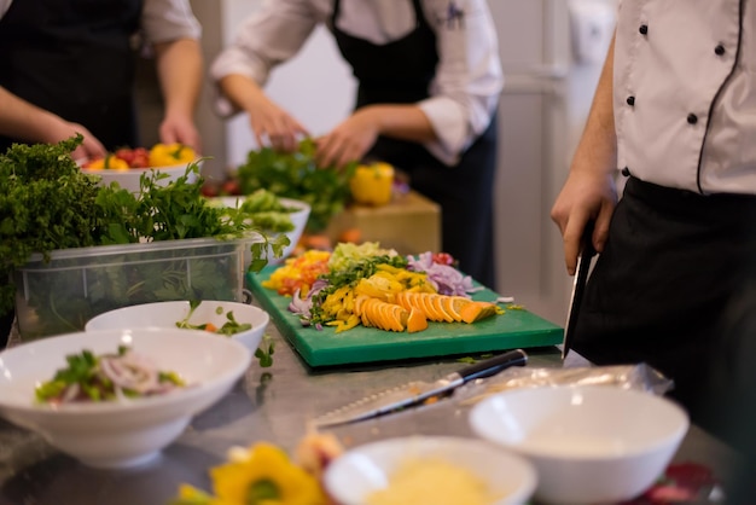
Using depth, how far is the kitchen knife at pixel (418, 390) from the fresh parsley bunch at pixel (298, 180) (feet)? A rough figure will do. Write numbers in words.
four feet
How about the fresh parsley bunch at pixel (298, 180), does it exceed 0.3 feet across? (Y/N)
Y
What's the camera depth reading for the kitchen knife at pixel (418, 390) (feet)? A rough figure will do. Write numbers in words.
five feet
